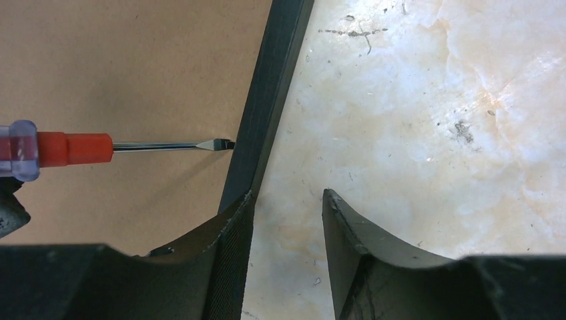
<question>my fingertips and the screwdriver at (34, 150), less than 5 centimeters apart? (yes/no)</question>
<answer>no</answer>
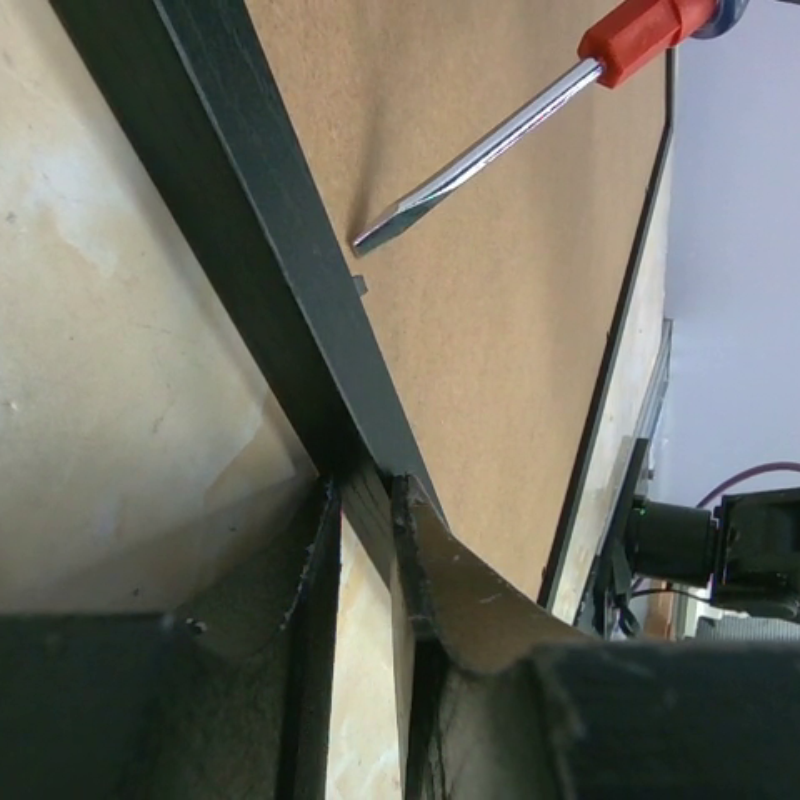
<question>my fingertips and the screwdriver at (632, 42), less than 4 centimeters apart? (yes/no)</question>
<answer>no</answer>
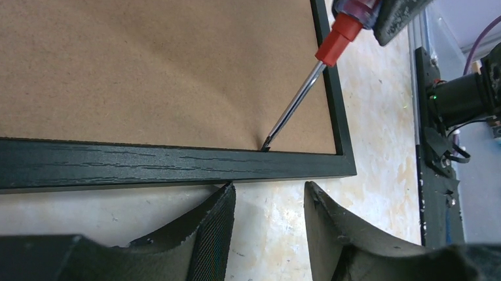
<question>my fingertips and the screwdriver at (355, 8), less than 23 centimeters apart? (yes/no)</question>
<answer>yes</answer>
